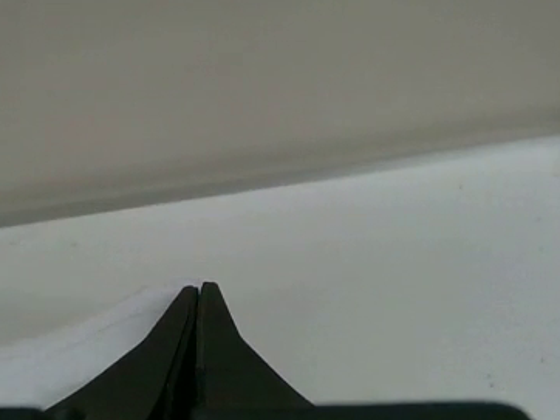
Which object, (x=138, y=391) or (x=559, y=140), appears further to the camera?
(x=559, y=140)

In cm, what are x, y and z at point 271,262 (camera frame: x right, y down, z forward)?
(-1.0, 5.6, 65.5)

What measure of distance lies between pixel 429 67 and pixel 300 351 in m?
0.299

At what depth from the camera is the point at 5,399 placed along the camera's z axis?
40.9 centimetres

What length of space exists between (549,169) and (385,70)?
0.194m

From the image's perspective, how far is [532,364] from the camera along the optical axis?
20.57 inches

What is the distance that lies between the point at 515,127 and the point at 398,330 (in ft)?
0.845

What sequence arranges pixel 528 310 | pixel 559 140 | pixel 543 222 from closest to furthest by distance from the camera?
pixel 528 310 < pixel 543 222 < pixel 559 140

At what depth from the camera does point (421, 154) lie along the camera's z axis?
68.9 cm

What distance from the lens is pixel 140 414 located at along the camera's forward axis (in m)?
0.073

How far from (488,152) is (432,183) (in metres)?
0.068

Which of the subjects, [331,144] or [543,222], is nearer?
[543,222]

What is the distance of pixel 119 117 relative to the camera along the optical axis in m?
0.675

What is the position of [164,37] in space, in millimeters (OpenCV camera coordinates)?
(-112, -166, 583)

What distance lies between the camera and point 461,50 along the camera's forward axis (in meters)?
0.586

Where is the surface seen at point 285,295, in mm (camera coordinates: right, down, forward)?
(5, 87, 626)

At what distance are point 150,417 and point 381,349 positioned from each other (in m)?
0.512

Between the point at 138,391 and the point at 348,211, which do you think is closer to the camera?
the point at 138,391

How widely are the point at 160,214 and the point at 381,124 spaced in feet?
0.926

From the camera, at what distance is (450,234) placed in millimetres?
619

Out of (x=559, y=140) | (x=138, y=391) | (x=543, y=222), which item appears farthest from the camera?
(x=559, y=140)

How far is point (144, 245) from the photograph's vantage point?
2.353ft

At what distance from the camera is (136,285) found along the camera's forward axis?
684mm
